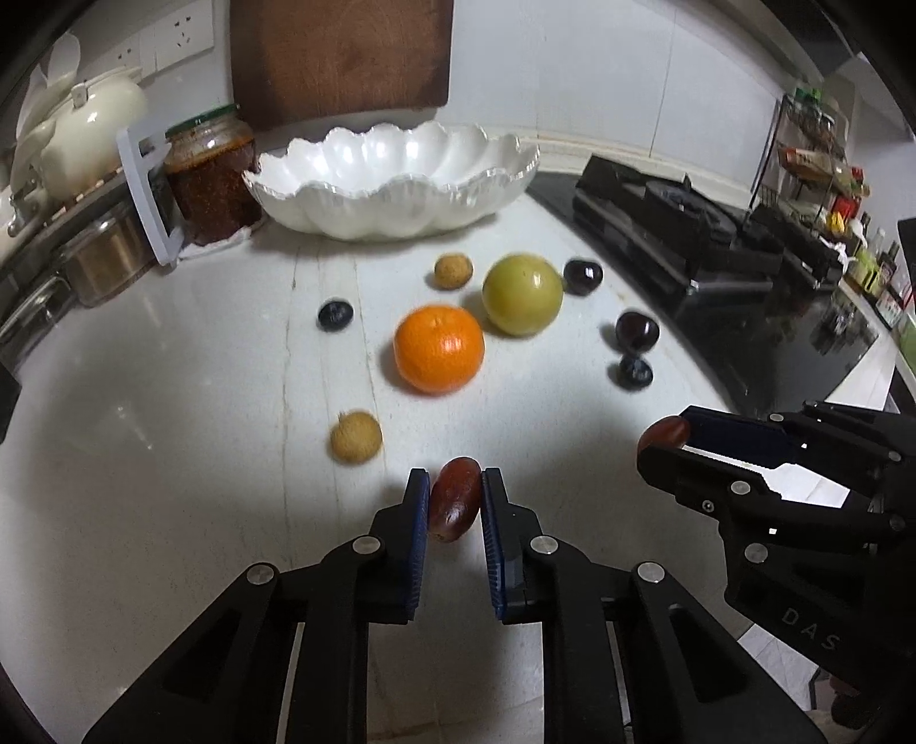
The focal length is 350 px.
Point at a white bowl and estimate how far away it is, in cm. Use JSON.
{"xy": [389, 182], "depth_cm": 19.1}
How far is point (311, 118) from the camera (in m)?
0.310
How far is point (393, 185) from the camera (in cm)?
19.3
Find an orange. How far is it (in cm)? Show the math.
Position in the image: (440, 339)
Edge pixels: (394, 349), (484, 349)
Apparent size = 484 - 394 = 90 px
Real size ≈ 4.2 cm
Distance = focal length · real size / apparent size = 350 · 4.2 / 90 = 16.3 cm
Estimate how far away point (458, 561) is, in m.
0.128
